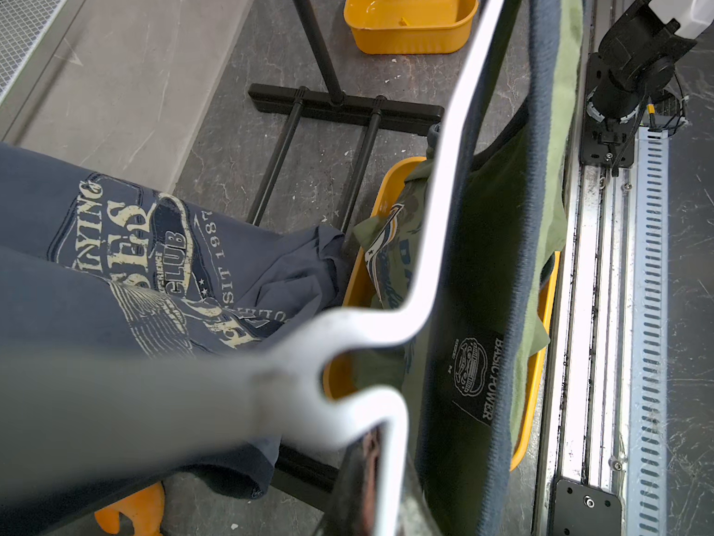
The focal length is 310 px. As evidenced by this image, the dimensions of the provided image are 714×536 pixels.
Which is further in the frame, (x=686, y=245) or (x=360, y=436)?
(x=686, y=245)

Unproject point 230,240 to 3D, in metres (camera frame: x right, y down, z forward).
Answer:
(-0.170, -0.036, 0.435)

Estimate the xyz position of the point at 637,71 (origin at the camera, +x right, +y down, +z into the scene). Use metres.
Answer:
(0.351, -0.228, 0.354)

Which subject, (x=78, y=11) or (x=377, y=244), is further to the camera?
(x=78, y=11)

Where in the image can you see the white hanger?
[355, 329]

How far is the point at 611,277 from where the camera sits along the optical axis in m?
0.410

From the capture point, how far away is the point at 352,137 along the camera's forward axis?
0.568 m

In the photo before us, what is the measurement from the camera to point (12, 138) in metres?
0.451

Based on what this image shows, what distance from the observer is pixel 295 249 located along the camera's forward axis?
49.9cm

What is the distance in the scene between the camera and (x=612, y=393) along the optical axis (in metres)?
0.381

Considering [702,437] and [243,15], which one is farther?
[243,15]

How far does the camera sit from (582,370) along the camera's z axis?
0.397 m

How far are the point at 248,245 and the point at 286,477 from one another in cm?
29.4

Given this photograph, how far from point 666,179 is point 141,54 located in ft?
2.933

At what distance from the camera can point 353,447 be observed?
0.078 m

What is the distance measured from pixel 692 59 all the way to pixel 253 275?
0.765 meters

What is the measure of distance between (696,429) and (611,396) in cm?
9.0

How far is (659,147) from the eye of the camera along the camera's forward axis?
435 mm
